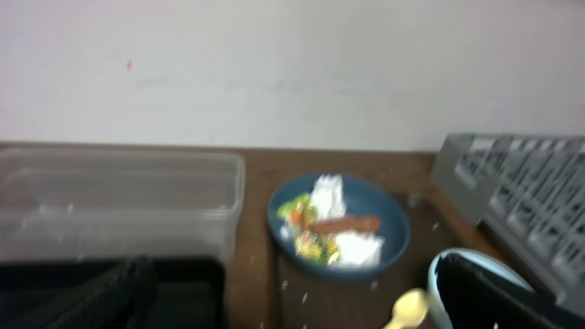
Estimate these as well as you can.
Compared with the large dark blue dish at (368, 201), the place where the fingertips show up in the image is lower.
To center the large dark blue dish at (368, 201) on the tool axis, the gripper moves 12.0 cm to the right and 19.4 cm down.
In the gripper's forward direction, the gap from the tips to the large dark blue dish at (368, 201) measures 33.8 cm.
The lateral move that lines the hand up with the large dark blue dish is 12.0 cm to the right.
